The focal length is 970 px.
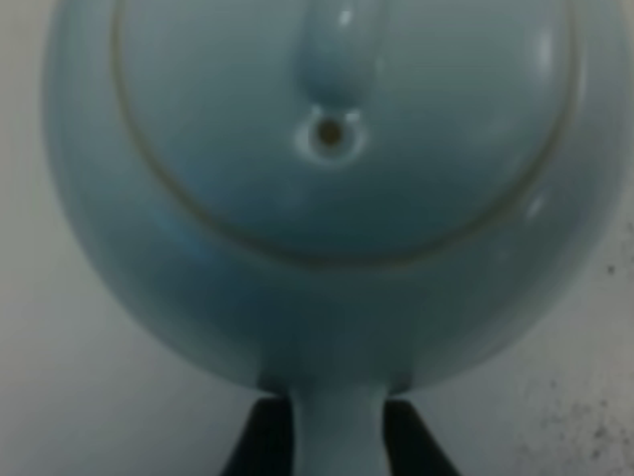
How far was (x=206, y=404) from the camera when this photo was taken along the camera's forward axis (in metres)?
0.238

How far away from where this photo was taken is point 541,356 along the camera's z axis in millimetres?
236

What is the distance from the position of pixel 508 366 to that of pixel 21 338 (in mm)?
120

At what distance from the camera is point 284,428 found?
11.2cm

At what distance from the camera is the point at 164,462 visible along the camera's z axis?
0.777ft

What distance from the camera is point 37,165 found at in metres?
0.254

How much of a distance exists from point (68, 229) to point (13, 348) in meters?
0.032

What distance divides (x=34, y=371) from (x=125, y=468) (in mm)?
33

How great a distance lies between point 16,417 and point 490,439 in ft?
0.376

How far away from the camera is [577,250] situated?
23.9 centimetres

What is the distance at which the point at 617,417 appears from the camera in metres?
0.233

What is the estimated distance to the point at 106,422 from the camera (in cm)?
24.0

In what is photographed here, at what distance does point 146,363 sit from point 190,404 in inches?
0.59

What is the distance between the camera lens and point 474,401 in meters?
0.235

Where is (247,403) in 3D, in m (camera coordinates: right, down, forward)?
(-0.017, 0.040, 0.237)

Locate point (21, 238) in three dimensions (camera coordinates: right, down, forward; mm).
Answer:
(-76, 0, 250)

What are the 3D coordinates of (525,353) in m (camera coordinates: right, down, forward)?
(0.050, 0.028, 0.237)
